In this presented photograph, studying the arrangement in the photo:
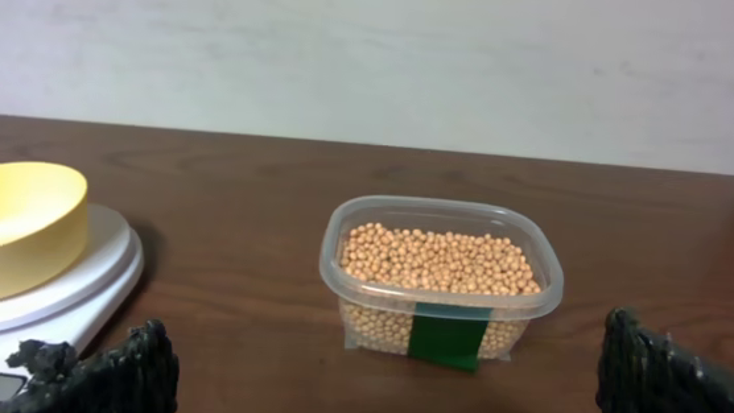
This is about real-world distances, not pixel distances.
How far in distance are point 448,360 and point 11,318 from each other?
278 millimetres

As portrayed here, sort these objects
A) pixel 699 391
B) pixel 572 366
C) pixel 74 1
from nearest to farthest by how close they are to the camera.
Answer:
pixel 699 391 < pixel 572 366 < pixel 74 1

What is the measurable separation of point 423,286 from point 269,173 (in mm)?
301

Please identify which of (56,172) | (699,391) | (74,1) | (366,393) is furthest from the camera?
(74,1)

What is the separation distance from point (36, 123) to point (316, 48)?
16.49 inches

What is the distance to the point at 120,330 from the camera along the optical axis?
306 millimetres

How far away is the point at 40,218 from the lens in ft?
1.084

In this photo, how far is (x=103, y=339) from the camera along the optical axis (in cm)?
29.8

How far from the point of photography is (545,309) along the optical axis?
253 millimetres

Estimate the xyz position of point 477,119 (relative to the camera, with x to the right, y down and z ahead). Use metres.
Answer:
(0.153, -0.120, 0.590)

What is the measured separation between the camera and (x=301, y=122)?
1.977 feet

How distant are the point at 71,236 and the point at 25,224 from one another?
0.075 m

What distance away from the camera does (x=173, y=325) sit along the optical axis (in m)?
0.313

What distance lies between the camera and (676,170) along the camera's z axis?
1.961ft

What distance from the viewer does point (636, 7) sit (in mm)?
512

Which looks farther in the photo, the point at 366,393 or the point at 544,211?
the point at 544,211

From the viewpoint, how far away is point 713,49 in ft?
1.744

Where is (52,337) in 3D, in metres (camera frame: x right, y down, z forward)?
(-0.197, 0.082, 0.271)

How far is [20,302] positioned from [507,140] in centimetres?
55.4

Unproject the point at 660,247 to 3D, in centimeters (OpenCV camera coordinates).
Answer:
(30.2, 4.2, 42.8)

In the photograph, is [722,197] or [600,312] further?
[722,197]

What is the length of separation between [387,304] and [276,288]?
0.128 meters

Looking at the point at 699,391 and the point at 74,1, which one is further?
the point at 74,1
